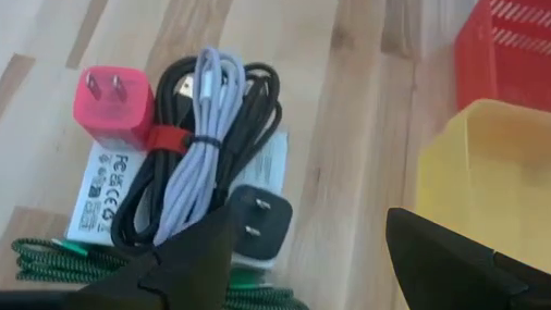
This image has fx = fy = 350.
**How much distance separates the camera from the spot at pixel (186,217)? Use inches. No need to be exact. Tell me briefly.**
Maybe 6 in.

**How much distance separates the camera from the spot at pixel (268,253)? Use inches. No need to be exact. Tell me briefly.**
Maybe 7 in.

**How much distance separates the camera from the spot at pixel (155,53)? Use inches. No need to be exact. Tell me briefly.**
Maybe 11 in.

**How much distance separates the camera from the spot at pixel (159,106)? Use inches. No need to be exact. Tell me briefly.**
Maybe 8 in.

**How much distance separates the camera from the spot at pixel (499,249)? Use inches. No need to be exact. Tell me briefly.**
Maybe 11 in.

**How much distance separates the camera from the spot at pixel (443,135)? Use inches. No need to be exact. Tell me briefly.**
Maybe 10 in.

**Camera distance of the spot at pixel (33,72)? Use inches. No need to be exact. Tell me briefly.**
Approximately 10 in.

